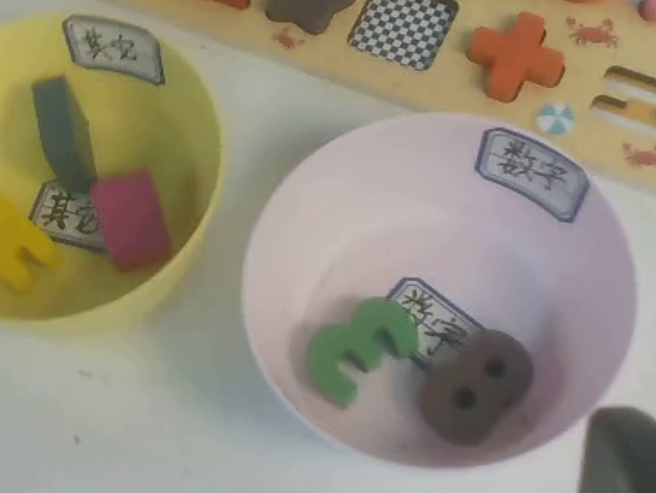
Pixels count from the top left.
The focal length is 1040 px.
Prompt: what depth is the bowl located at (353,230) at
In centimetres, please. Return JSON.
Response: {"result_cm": 36.7}

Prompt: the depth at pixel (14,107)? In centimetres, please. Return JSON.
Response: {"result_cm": 38.0}

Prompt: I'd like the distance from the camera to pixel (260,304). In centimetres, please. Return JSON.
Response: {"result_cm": 33.2}

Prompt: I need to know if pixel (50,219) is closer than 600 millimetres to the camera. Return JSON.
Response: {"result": true}

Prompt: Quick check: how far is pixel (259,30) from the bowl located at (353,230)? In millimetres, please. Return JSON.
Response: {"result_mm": 95}

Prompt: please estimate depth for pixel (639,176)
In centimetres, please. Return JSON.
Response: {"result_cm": 37.6}

